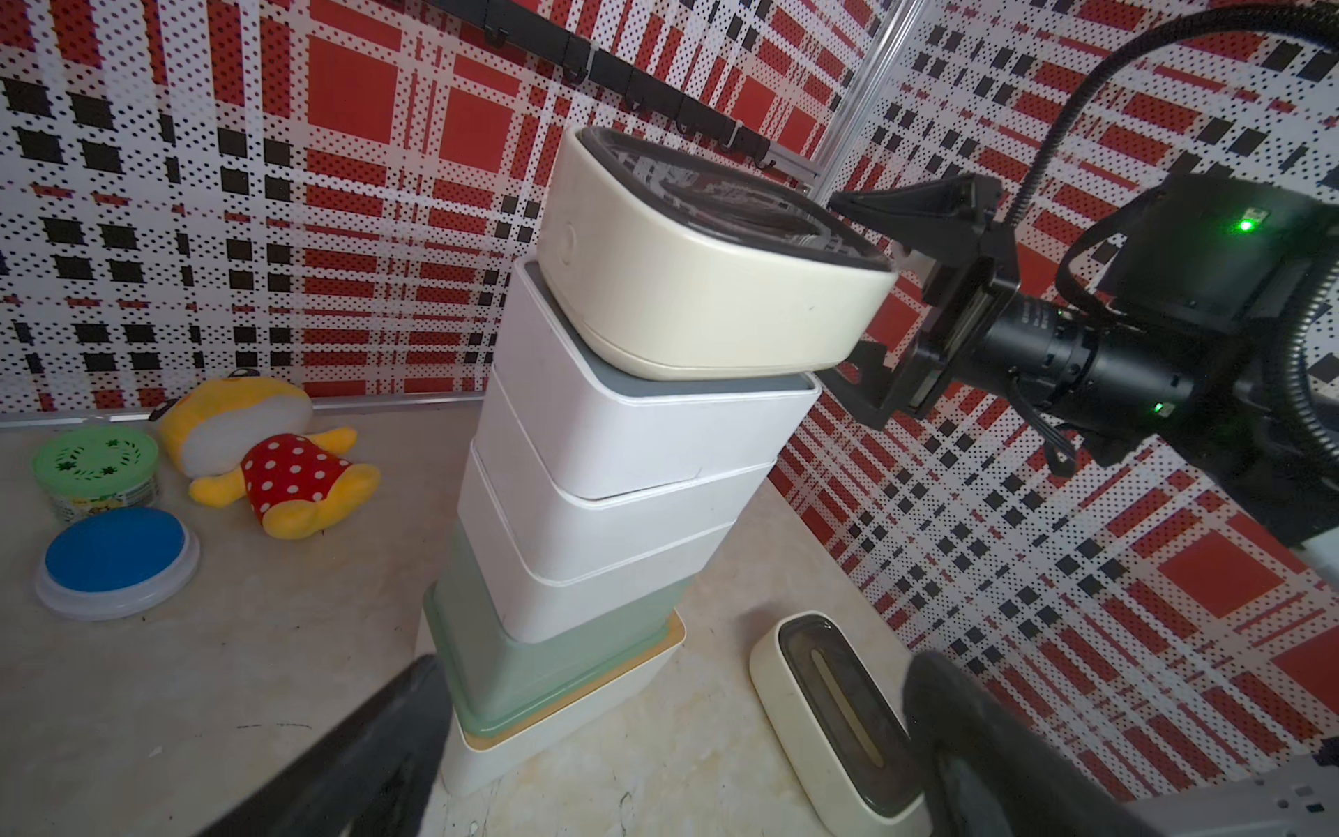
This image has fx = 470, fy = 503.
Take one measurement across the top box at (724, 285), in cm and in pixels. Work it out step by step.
True span ≈ 18.0 cm
Edges: (542, 225), (863, 331)
Span in the image = √((863 - 542)² + (331 - 225)²) = 338 px
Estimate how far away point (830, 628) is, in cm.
58.1
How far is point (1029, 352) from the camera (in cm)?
24.8
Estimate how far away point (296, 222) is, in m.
0.49
